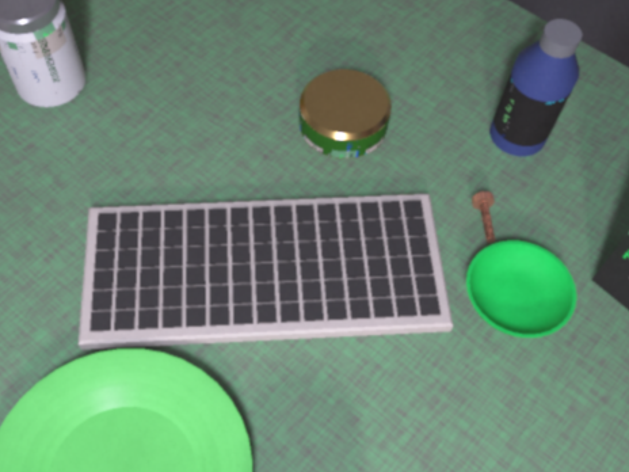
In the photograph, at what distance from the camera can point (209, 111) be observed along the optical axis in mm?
719

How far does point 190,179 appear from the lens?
0.676 metres

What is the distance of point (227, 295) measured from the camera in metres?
0.597

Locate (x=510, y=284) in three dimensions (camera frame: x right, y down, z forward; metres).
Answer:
(0.166, 0.041, 0.629)

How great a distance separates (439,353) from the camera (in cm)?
59.7

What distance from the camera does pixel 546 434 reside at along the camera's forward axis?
0.565 meters

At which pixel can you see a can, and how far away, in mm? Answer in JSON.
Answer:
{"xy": [345, 113], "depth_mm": 679}

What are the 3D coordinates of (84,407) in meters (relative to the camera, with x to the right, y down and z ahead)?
(-0.176, 0.131, 0.551)

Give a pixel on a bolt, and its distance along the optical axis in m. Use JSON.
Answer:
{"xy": [484, 206], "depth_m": 0.659}

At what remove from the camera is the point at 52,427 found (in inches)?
21.24

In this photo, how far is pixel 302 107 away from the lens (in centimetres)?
68.3

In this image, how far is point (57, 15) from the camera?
0.650m

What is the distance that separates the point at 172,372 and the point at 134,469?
7.7cm
